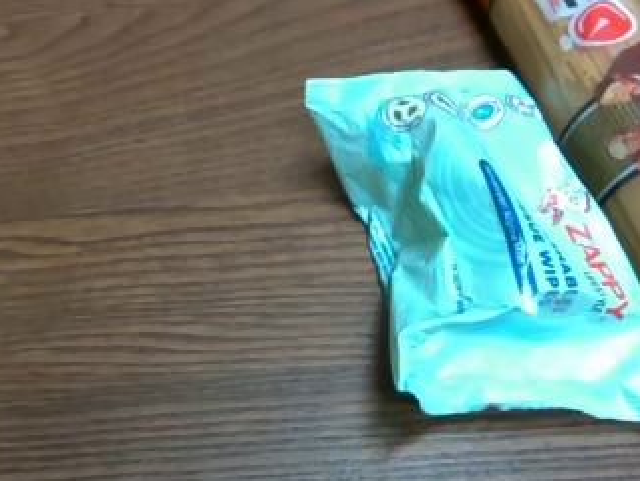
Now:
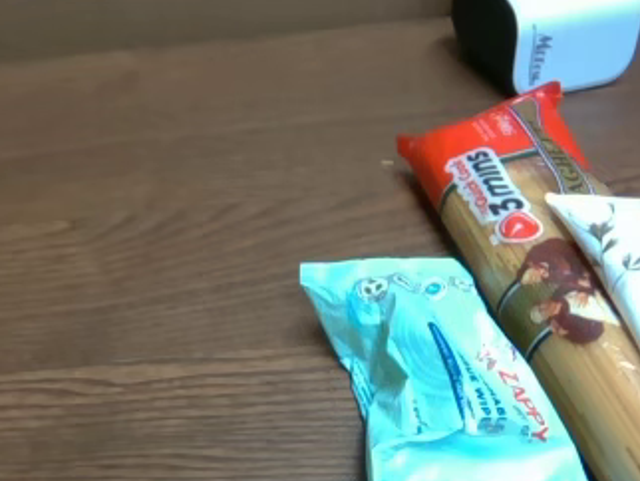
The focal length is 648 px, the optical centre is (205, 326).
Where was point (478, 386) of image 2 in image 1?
[543, 249]
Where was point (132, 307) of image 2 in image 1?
[89, 140]
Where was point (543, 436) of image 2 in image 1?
[621, 313]
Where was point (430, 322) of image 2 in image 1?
[481, 160]
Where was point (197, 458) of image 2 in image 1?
[174, 337]
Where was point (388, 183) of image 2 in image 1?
out of view
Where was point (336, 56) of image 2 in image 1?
out of view
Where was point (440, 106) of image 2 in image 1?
out of view
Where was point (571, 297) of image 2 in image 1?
out of view
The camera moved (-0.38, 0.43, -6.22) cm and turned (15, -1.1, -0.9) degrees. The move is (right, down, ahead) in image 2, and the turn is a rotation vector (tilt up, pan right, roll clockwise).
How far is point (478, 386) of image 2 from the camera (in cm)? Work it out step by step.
Same point in image 1: (543, 249)
Lens distortion: small
Corrected for the turn = (543, 249) rotated by (-15, 1.1, 0.9) degrees = (560, 425)
Disparity in x = 560 - 478 = 82 px
Pixels from centre = 560 - 205 = 355 px
Depth = (focal length × move right - pixels from centre × move ahead) / disparity = (648 × (-0.38) - 355 × (-6.22)) / 82 = (-246.24 - (-2208.1)) / 82 = 1961.86 / 82 = 23.9 cm
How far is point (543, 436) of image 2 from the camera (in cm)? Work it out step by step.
Same point in image 1: (621, 313)
Lens distortion: small
Corrected for the turn = (621, 313) rotated by (-15, 1.1, 0.9) degrees = (651, 494)
Disparity in x = 651 - 543 = 108 px
Pixels from centre = 651 - 205 = 446 px
Depth = (focal length × move right - pixels from centre × move ahead) / disparity = (648 × (-0.38) - 446 × (-6.22)) / 108 = (-246.24 - (-2774.12)) / 108 = 2527.88 / 108 = 23.4 cm
